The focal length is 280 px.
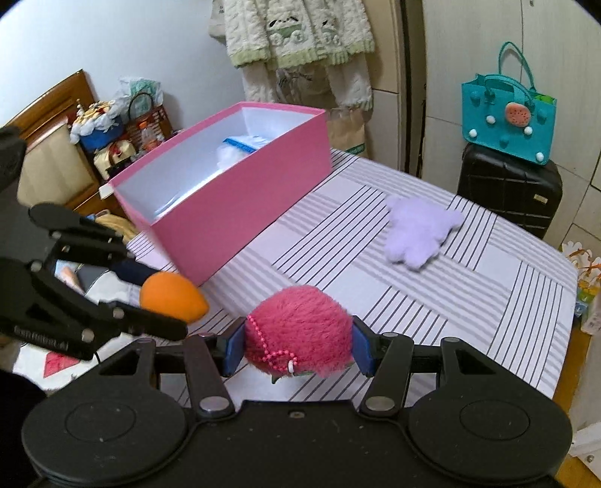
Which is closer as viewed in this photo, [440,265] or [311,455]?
[311,455]

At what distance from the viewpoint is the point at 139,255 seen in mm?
394

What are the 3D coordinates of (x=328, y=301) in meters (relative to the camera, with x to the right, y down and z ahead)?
(0.016, 0.020, 0.137)

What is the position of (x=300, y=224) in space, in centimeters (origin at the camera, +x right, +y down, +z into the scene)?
(0.6, -4.8, 37.3)

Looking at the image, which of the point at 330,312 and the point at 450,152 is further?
the point at 450,152

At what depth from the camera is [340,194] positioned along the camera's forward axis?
402 mm

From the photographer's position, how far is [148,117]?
1.034m

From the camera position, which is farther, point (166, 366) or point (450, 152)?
point (450, 152)

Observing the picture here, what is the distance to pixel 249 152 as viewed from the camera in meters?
0.435

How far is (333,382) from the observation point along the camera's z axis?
23.2 cm

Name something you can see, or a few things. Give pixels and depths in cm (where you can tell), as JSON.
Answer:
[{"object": "pink fluffy ball", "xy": [299, 331], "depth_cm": 12.5}, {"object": "bead chain", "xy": [275, 354]}]

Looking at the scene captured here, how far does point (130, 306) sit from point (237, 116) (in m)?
0.446

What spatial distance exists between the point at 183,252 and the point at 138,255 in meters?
0.165

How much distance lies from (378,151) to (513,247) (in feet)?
3.799

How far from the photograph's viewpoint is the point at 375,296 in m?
0.282

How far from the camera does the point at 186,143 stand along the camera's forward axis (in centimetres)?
42.6

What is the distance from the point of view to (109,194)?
89.4 centimetres

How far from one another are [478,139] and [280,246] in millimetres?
740
